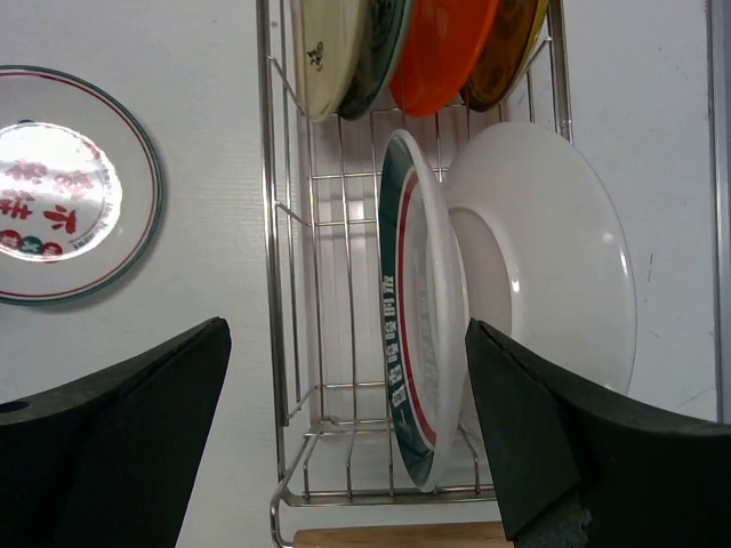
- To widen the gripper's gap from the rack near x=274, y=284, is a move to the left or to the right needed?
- Right.
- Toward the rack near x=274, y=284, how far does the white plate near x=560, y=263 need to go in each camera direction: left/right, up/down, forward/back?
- Left: 13 cm / down: 1 cm / forward: 7 cm.
